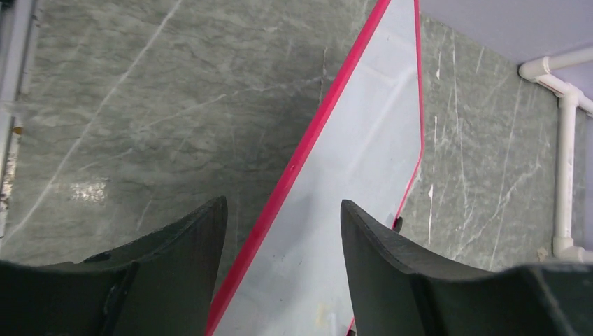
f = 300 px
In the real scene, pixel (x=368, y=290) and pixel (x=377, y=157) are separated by 18.1 cm, point to point.
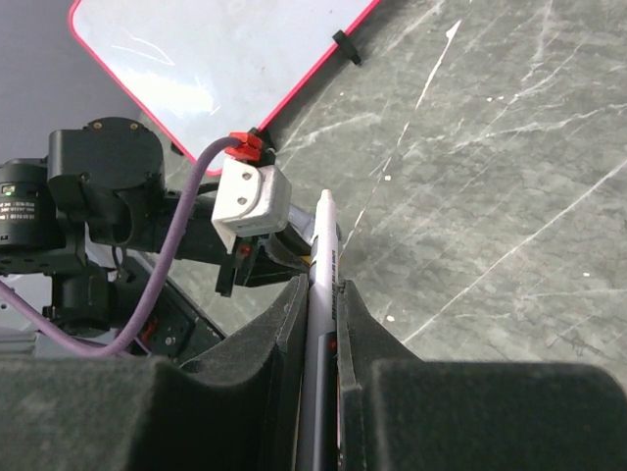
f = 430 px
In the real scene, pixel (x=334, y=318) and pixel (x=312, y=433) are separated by 3.6 cm, point to point.
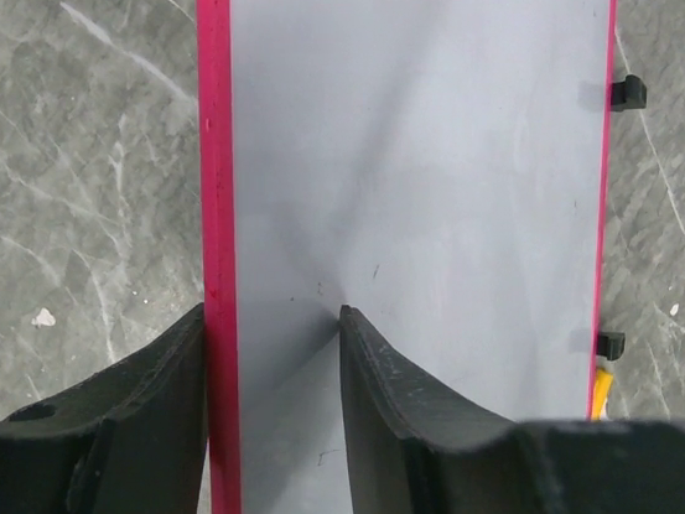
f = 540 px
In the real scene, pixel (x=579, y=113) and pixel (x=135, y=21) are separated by 24.1 cm, point to point.
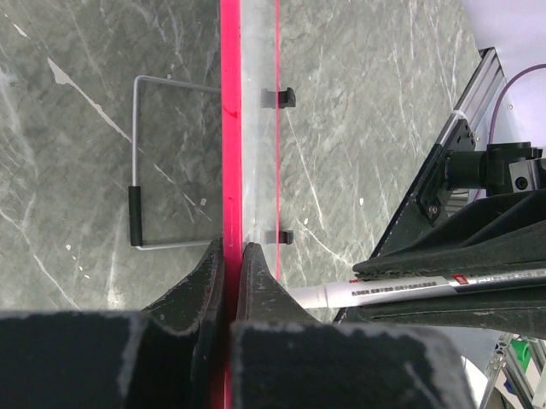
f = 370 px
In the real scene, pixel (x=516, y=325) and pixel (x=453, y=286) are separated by 2.1 cm, point to point.
